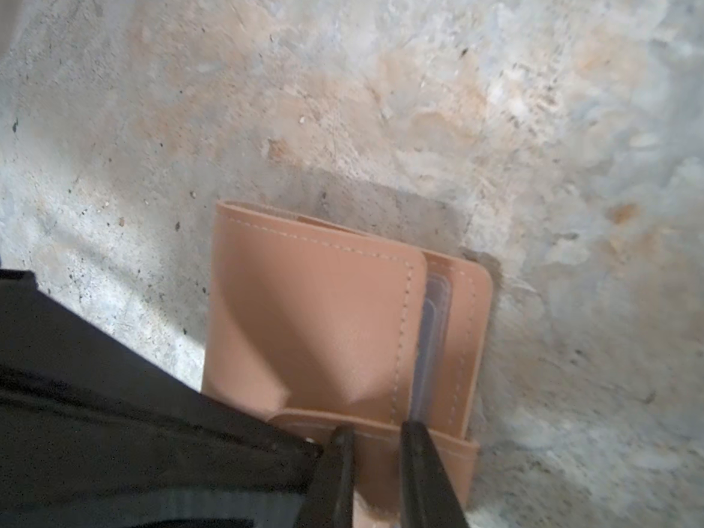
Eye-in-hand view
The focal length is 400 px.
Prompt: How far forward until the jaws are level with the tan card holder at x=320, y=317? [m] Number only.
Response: 0.031

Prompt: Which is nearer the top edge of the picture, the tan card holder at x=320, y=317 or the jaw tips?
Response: the tan card holder at x=320, y=317

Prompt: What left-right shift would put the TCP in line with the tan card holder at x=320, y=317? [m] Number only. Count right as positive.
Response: -0.019

